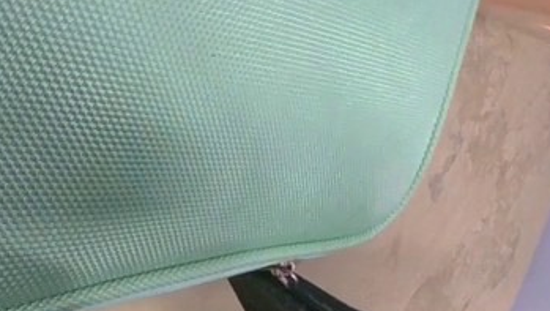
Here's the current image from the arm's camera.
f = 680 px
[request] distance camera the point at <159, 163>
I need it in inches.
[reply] about 6.4 inches
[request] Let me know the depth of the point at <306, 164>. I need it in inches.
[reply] about 8.1 inches
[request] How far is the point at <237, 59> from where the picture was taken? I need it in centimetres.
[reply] about 17.3 centimetres
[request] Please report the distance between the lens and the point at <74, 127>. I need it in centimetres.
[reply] about 14.4 centimetres
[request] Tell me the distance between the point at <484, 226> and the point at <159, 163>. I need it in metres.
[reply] about 0.532 metres
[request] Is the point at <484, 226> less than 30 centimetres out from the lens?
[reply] no
